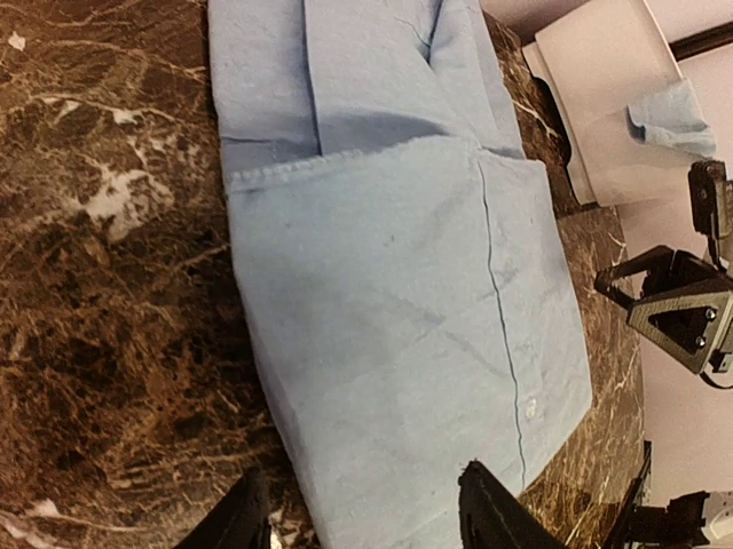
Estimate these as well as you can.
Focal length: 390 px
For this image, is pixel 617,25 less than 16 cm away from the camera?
No

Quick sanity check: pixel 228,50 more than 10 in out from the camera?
No

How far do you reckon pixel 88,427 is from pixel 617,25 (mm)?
533 mm

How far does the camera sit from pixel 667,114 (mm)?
273 mm

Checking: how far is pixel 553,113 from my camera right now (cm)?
42.5 cm

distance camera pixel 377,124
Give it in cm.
17.6 cm

